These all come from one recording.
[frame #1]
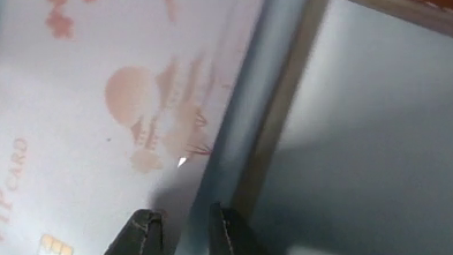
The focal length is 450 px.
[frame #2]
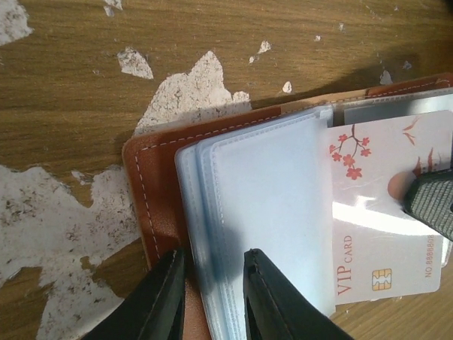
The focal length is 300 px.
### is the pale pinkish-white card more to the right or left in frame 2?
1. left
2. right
2.

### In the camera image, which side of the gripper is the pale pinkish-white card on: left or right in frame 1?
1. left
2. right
1.

